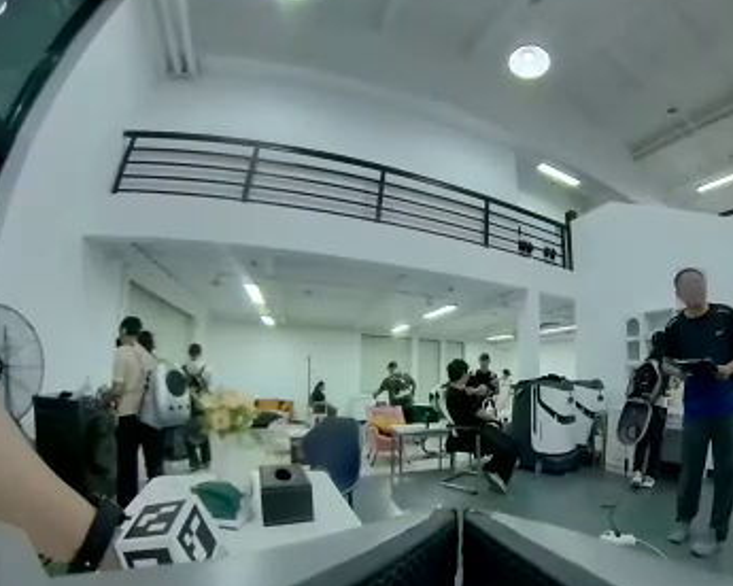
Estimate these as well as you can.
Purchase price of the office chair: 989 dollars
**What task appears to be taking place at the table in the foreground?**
Handling objects on a tabletop

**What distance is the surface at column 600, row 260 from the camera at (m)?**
3.79

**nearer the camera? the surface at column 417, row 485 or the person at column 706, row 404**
person at column 706, row 404

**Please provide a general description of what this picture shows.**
The picture shows a spacious, white-walled indoor area with a railed upper level, where several people stand or sit among tables, chairs and equipment, while an arm reaches towards a white table in the foreground.

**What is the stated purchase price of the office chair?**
989 dollars

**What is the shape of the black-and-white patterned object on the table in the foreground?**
A cube

